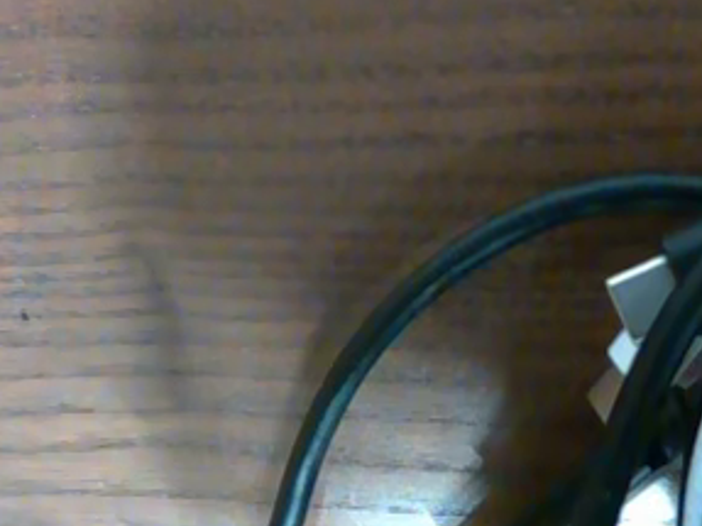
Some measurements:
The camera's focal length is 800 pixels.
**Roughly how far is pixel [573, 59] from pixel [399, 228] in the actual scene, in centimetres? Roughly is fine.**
Close to 3 cm.

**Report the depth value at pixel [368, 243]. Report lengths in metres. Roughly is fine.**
Around 0.11 m.

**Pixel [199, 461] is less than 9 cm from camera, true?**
nope

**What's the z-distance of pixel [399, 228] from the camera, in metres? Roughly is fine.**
Depth: 0.11 m.

